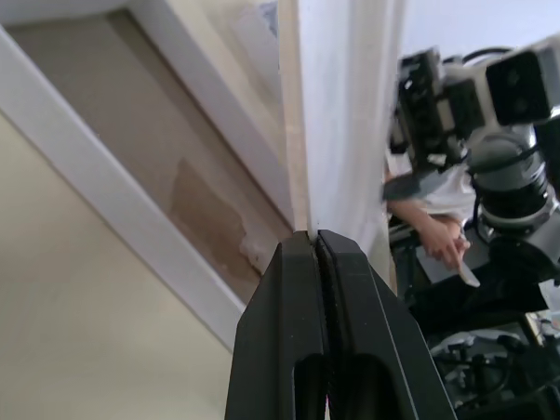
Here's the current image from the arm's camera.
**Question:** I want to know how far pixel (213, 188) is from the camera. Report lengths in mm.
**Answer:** 214

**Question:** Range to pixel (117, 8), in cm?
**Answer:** 19.6

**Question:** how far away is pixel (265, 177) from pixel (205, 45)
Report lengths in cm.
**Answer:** 10.0

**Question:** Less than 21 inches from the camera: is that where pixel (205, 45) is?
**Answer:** Yes.

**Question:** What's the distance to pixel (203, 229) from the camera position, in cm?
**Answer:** 19.1

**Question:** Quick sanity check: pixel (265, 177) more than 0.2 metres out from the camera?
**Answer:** Yes.

